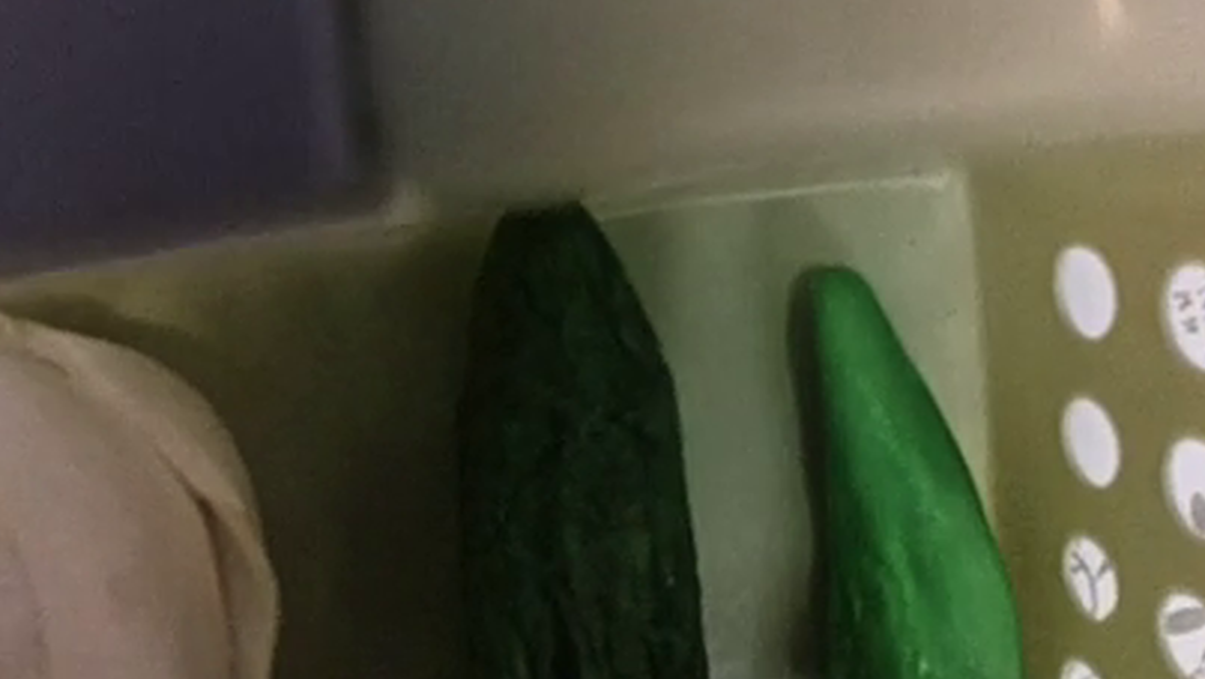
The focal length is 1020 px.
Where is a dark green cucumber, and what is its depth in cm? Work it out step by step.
Position in the image: (581, 548)
Edges: (469, 608), (698, 592)
Size in pixels = √((698 - 469)² + (608 - 592)²) = 230 px
Physical size ≈ 1.9 cm
Depth = focal length × physical size / size in pixels = 1020 × 1.9 / 230 = 8.4 cm
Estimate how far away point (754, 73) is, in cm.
10.3
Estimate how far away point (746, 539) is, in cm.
10.5
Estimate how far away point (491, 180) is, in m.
0.100
